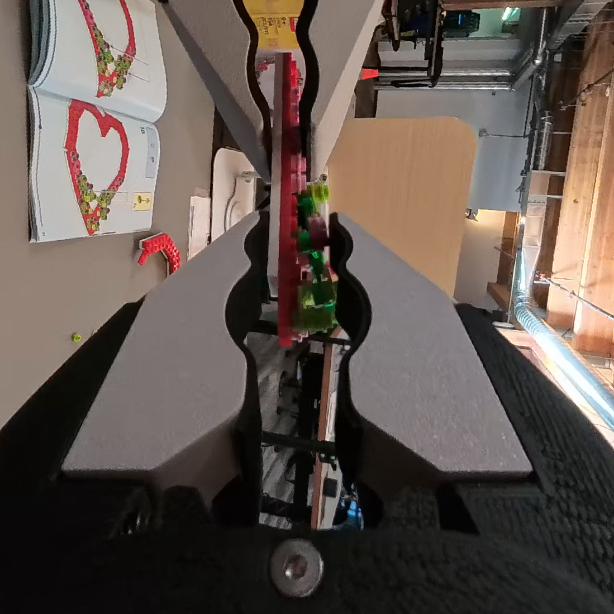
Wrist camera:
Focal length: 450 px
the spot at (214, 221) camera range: 67 centimetres
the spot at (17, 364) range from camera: 38 centimetres
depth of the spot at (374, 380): 8 centimetres
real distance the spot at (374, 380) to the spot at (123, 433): 4 centimetres
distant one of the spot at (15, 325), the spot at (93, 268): The spot at (93, 268)
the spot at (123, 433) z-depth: 7 centimetres
